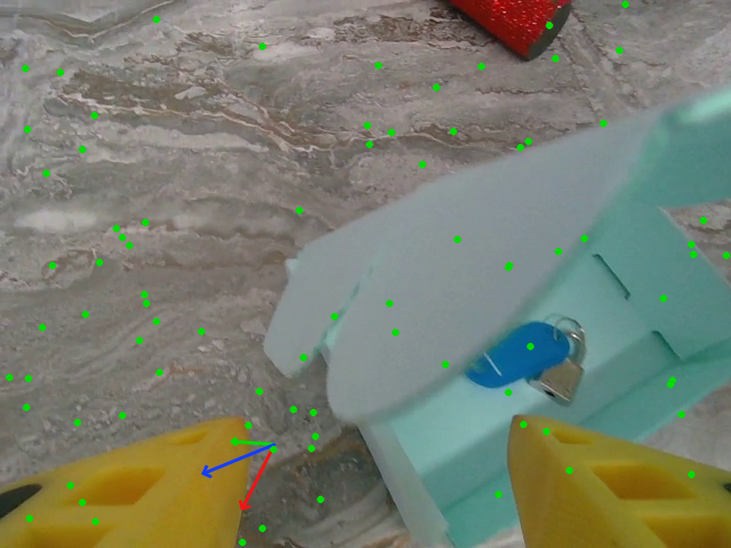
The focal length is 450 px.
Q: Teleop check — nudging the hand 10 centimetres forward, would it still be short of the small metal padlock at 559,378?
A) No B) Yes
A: A
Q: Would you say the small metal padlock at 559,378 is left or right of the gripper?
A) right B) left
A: A
